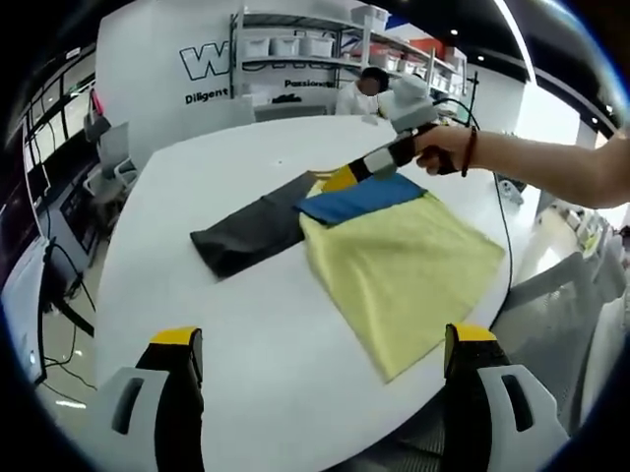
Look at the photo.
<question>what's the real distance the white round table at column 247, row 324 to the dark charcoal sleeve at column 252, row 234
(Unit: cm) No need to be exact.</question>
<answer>15</answer>
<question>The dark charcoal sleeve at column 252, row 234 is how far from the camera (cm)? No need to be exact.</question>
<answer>32</answer>
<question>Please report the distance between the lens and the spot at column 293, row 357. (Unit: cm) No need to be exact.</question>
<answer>19</answer>
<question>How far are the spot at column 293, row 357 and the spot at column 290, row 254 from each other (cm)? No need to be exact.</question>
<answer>15</answer>
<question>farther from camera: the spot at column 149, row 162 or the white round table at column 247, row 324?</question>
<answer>spot at column 149, row 162</answer>
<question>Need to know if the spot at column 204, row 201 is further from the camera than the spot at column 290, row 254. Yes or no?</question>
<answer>Yes.</answer>
